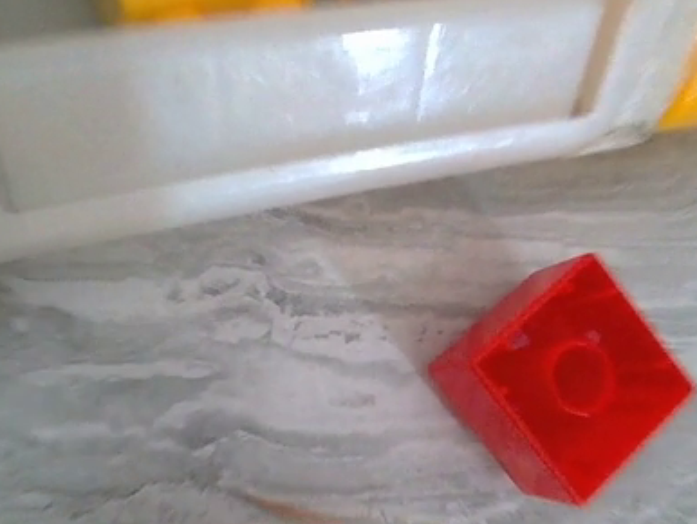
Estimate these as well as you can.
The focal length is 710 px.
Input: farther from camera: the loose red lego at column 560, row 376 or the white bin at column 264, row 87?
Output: loose red lego
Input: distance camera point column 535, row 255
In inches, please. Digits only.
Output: 5.9
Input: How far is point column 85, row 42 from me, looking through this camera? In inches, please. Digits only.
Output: 3.4
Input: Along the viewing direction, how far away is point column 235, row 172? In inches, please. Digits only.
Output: 4.0
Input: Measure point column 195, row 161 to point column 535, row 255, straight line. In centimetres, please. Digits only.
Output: 8.1
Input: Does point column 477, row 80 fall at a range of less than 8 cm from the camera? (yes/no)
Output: No.
